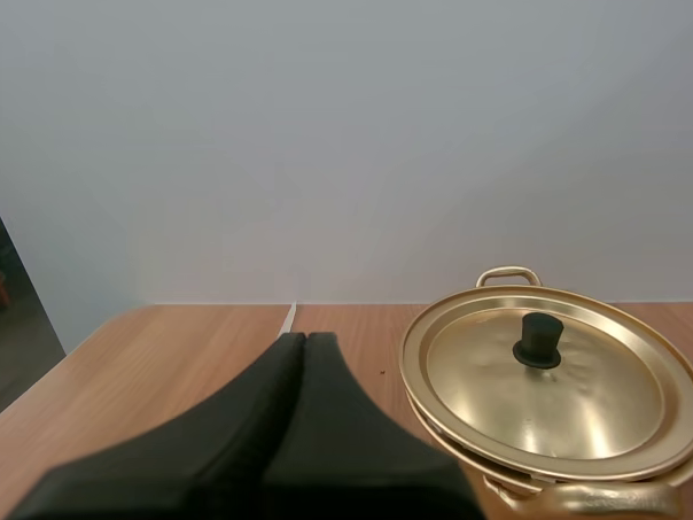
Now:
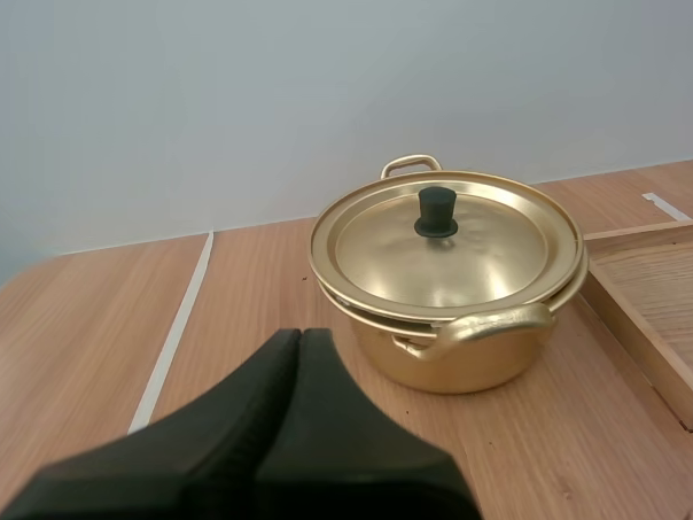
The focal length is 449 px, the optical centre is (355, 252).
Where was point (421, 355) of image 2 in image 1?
[516, 506]
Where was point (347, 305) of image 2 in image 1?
[438, 432]
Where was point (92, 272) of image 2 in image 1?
[179, 327]
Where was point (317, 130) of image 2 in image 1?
[413, 222]
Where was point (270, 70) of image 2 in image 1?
[377, 163]
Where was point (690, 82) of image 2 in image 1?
out of view
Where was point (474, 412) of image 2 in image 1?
out of view
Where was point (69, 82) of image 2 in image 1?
[196, 154]
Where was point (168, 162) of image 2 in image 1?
[267, 234]
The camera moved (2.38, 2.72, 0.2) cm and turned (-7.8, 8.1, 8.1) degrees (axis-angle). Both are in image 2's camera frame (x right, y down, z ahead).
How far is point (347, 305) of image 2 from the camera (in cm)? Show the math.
Same point in image 1: (438, 432)
Lens distortion: small
With the camera's turn undone = (438, 432) rotated by (7.8, -8.1, -8.1) degrees = (390, 354)
Shift in y = 354 - 305 = 49 px
Pixels from centre = 354 - 252 = 102 px
Depth = (focal length · move down - pixels from centre · move ahead) / shift = (449 · 2.72 - 102 · 0.2) / 49 = (1221.28 - 20.4) / 49 = 1200.88 / 49 = 24.5 cm
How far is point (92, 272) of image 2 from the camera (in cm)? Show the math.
Same point in image 1: (179, 327)
Lens distortion: small
With the camera's turn undone = (179, 327) rotated by (7.8, -8.1, -8.1) degrees = (114, 298)
Shift in y = 298 - 272 = 26 px
Pixels from centre = 298 - 252 = 46 px
Depth = (focal length · move down - pixels from centre · move ahead) / shift = (449 · 2.72 - 46 · 0.2) / 26 = (1221.28 - 9.2) / 26 = 1212.08 / 26 = 46.6 cm
